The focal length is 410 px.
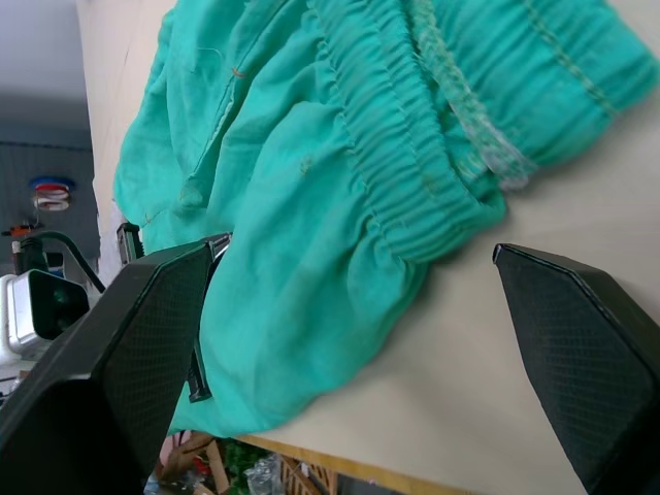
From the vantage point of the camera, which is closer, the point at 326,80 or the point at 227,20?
the point at 326,80

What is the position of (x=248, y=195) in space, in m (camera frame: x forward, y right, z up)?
(0.144, -0.030, 0.017)

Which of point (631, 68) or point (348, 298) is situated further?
point (348, 298)

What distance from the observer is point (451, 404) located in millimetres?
114

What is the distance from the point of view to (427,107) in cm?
9.0

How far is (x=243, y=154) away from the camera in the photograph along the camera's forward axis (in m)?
0.16

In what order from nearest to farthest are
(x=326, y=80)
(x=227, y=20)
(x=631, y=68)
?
(x=631, y=68) < (x=326, y=80) < (x=227, y=20)

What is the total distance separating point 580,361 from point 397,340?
0.06m

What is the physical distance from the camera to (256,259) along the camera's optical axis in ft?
0.46

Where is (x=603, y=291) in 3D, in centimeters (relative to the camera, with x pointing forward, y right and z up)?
(6.8, 4.6, -0.8)

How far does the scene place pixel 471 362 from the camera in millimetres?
106

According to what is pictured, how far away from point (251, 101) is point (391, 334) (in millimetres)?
96

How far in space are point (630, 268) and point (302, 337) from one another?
8.9 centimetres

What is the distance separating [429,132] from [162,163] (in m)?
0.21

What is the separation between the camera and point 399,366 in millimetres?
128

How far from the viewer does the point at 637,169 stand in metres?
0.08

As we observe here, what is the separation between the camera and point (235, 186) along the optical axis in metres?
0.17

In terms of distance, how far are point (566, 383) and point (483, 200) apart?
0.04 m

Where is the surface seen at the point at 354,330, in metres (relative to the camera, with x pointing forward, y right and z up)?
(0.122, 0.007, -0.026)

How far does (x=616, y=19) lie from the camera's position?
0.07 meters

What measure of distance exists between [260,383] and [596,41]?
145mm

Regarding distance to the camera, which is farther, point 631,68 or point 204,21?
point 204,21

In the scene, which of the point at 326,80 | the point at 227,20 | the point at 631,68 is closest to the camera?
the point at 631,68
